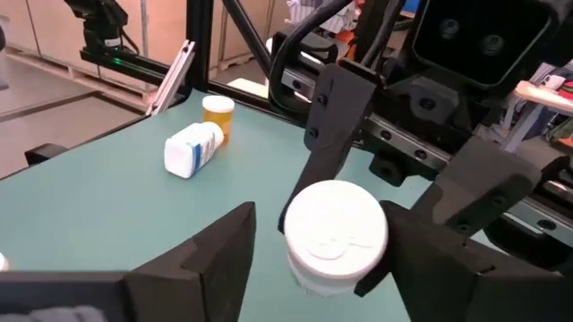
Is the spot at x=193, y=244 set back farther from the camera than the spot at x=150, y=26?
No
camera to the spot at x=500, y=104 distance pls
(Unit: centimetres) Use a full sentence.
The spot at x=500, y=104 is at a depth of 12.8 centimetres.
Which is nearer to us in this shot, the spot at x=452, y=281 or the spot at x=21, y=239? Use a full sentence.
Weighing the spot at x=452, y=281 against the spot at x=21, y=239 for camera distance, the nearer is the spot at x=452, y=281.
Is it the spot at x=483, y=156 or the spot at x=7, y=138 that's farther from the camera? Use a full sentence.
Between the spot at x=483, y=156 and the spot at x=7, y=138, the greater distance from the camera belongs to the spot at x=7, y=138.
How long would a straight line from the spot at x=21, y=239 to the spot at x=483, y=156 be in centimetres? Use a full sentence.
The distance of the spot at x=21, y=239 from the spot at x=483, y=156 is about 34.9 centimetres.
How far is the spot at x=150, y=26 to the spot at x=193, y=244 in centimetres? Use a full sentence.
The straight-line distance between the spot at x=150, y=26 and the spot at x=193, y=244 is 229.2 centimetres.
